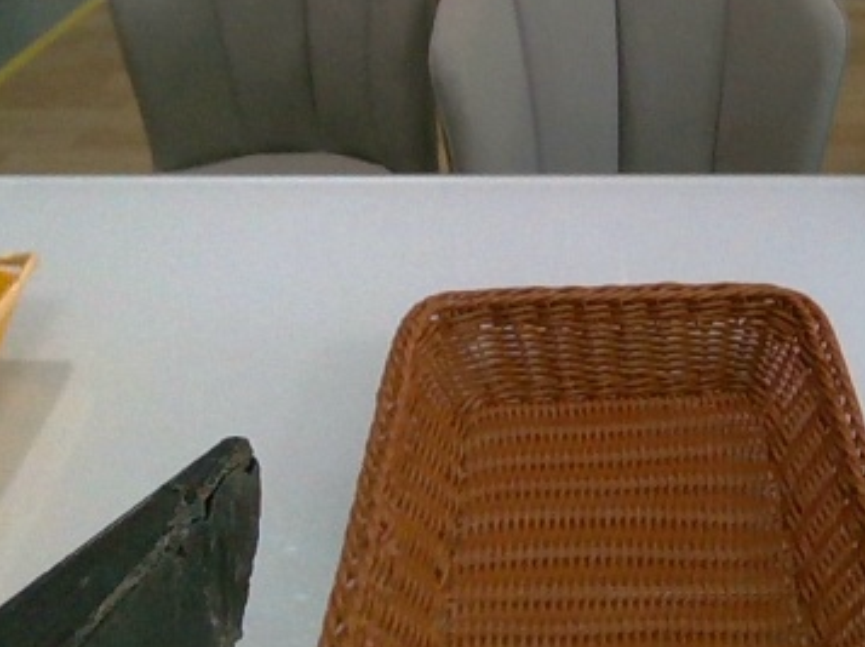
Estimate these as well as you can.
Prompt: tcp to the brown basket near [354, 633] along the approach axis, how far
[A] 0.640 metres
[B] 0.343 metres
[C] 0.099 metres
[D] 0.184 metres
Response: D

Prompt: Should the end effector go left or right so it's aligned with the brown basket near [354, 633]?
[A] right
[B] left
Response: B

